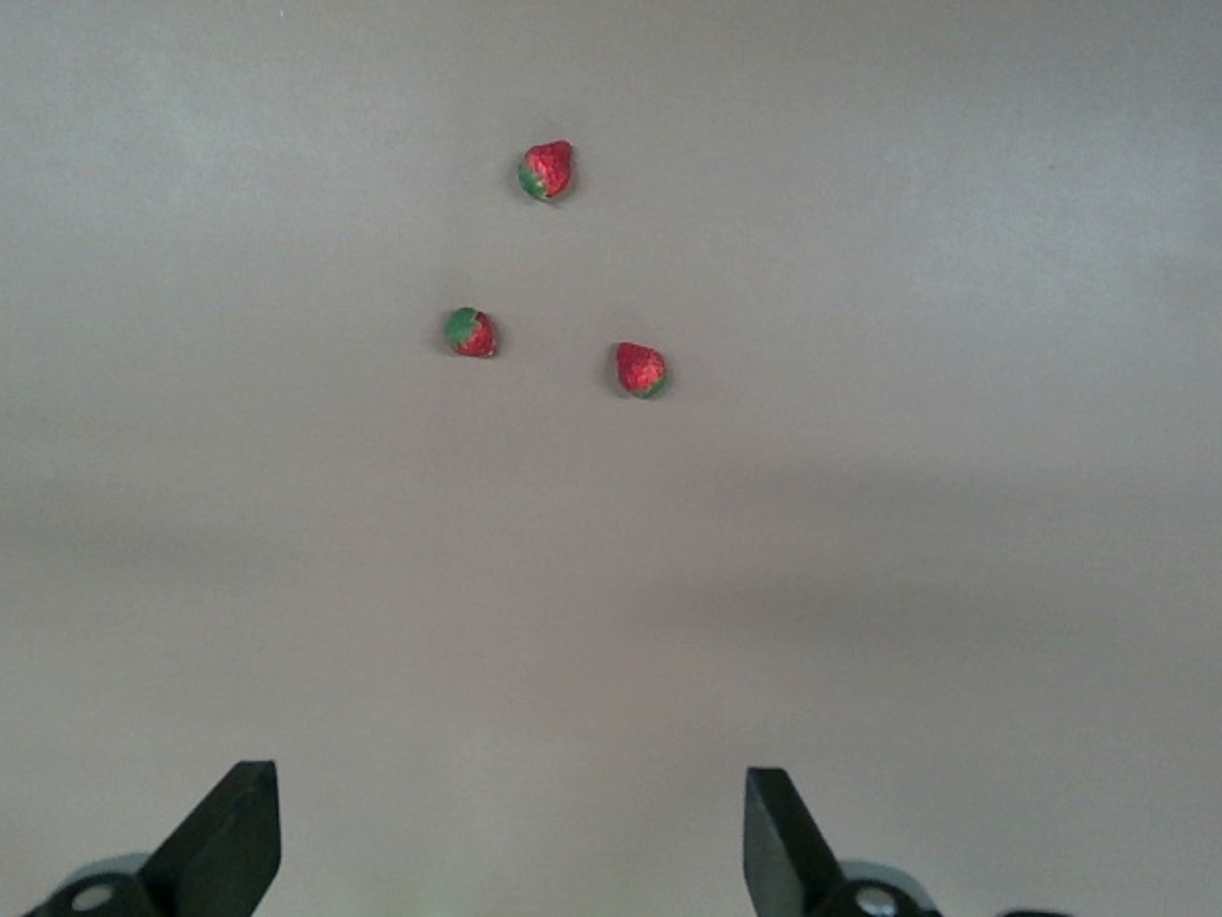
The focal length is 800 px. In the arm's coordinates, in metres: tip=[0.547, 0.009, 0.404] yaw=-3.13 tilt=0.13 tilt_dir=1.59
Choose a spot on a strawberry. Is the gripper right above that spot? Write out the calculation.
Strawberry: at (546, 169)
Where the gripper would land: (548, 440)
Error right in the image ≈ 0.002 m
Error up in the image ≈ 0.174 m
Image right, in the arm's axes = (cos(yaw), sin(yaw)) = (cos(-3.13), sin(-3.13)) = (-1.000, -0.012)
Image up, in the arm's axes = (-sin(yaw), cos(yaw)) = (0.012, -1.000)
Move = error right × image right + error up × image up = 0.002 × (-1.000, -0.012) + 0.174 × (0.012, -1.000) = (0.000, -0.174) m
New position = tip + move = (0.547, 0.009) + (0.000, -0.174) = (0.547, -0.165) m
Length of the move = √(0.000² + (-0.174)²) = 0.174 m
Lined up (within 0.02 m)? 0.174 ≥ 0.02, so no
